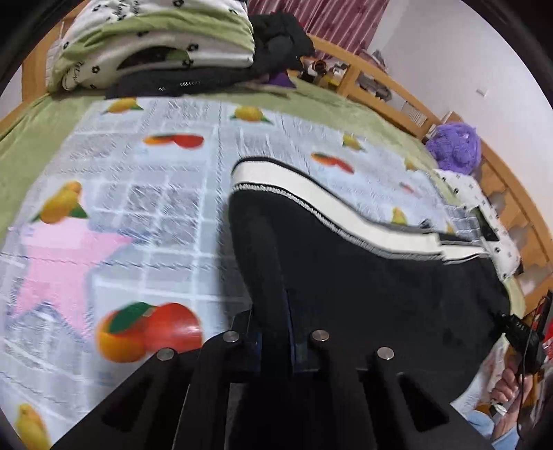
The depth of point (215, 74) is 14.6 inches.
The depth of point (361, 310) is 5.9 inches.
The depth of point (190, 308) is 5.7 inches.
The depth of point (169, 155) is 8.8 inches.
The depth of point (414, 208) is 15.0 inches.
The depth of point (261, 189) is 6.0 inches.
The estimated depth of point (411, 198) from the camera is 15.8 inches.
